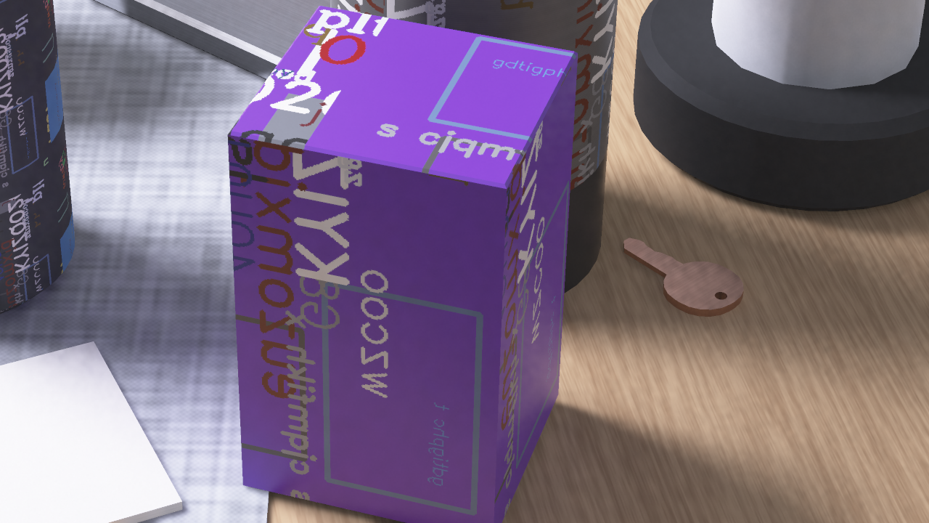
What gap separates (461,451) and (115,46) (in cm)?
28.8

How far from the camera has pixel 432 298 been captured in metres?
0.635

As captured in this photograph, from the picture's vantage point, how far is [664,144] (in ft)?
2.726

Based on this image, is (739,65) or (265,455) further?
(739,65)

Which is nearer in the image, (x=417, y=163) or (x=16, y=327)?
(x=417, y=163)

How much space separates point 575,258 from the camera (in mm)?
773

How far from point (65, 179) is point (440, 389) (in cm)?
16.8

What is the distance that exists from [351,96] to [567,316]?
155 mm

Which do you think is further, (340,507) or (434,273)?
(340,507)

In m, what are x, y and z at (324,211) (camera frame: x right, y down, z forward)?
(-0.036, -0.013, 0.629)

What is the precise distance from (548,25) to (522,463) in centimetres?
12.7

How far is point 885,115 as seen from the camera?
800mm

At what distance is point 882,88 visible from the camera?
0.813 metres

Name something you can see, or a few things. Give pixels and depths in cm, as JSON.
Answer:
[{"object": "box", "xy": [400, 265], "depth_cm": 63.2}]

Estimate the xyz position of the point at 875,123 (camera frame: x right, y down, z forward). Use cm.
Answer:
(13.5, -4.5, 79.7)

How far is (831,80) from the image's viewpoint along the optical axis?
81.0 cm

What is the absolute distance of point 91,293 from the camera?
76.8 centimetres

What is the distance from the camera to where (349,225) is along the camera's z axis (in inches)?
24.78
